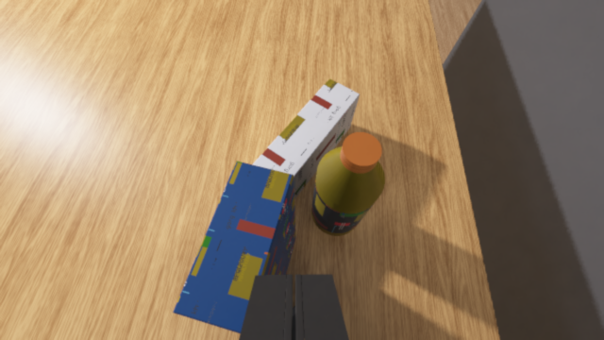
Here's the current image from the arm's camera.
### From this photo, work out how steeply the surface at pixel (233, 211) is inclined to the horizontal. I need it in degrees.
0

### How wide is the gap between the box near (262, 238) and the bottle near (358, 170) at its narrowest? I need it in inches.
1.2

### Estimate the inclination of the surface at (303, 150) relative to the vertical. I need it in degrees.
90

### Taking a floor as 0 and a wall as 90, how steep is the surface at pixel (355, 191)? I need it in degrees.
60

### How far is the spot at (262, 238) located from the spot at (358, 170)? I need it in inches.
3.7

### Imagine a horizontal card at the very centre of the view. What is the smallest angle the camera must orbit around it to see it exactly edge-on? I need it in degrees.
64

